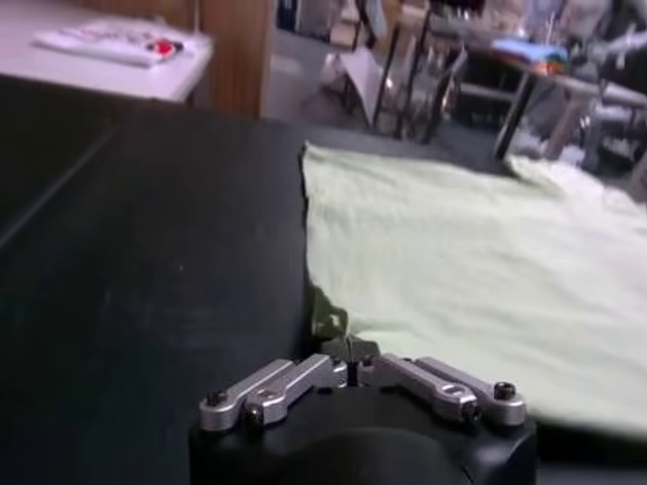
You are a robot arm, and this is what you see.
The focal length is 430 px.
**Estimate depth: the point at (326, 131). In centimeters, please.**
64.9 cm.

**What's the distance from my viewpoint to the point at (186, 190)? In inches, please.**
17.3 in.

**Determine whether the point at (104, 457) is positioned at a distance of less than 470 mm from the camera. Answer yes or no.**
Yes.

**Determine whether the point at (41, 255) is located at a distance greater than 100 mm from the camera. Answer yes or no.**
Yes.

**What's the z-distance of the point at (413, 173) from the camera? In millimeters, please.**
578 mm.

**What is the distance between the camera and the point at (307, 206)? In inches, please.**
18.1 in.

